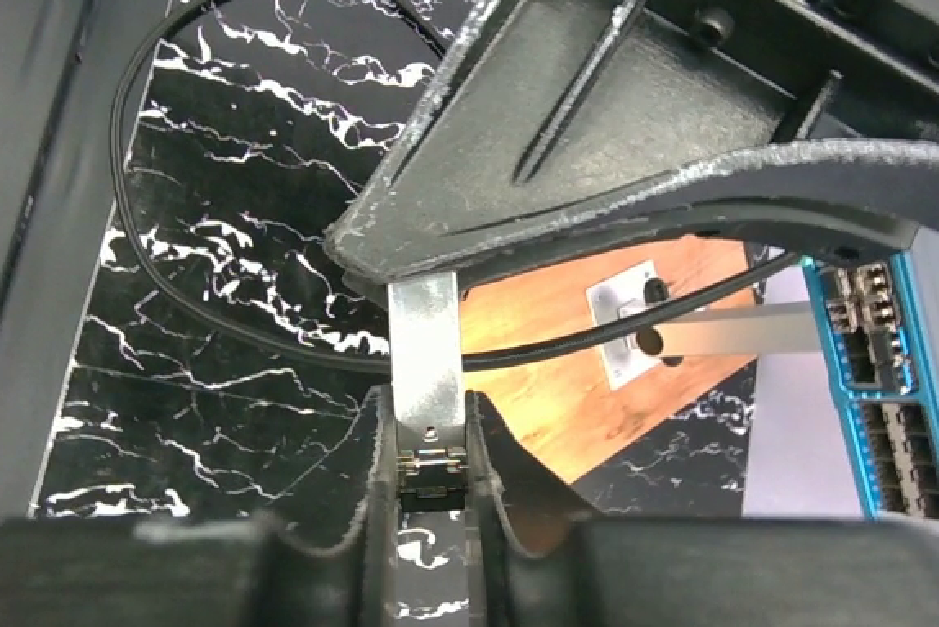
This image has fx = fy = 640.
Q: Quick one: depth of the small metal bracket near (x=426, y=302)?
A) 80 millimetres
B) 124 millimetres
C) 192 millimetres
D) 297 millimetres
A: B
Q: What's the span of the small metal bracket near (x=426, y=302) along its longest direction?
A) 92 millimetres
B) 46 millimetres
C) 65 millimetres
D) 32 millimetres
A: B
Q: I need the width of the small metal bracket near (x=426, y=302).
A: 14 millimetres
